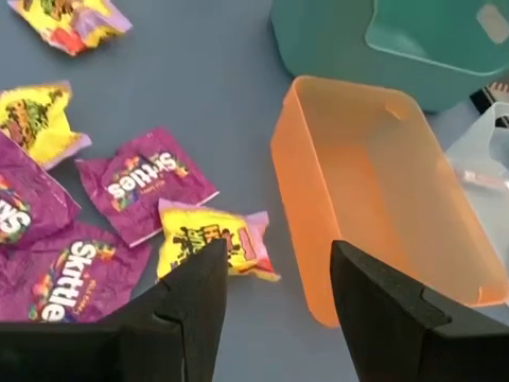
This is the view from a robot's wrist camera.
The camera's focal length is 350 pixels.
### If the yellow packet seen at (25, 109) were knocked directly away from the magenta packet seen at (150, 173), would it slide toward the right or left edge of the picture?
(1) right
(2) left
2

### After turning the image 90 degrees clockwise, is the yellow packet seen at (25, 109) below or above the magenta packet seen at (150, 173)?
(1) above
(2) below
1

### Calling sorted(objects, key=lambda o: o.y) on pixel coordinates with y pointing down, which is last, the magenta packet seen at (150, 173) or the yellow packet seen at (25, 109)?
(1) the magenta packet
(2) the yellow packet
1

